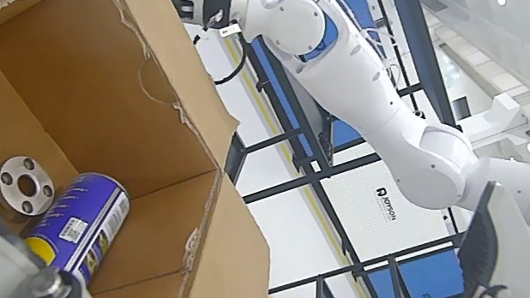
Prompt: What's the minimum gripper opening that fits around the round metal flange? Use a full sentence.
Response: The width across the round metal flange works out to 2.1 inches.

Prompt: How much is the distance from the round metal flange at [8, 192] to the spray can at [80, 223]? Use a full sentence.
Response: The distance separating the round metal flange and the spray can is roughly 2.5 inches.

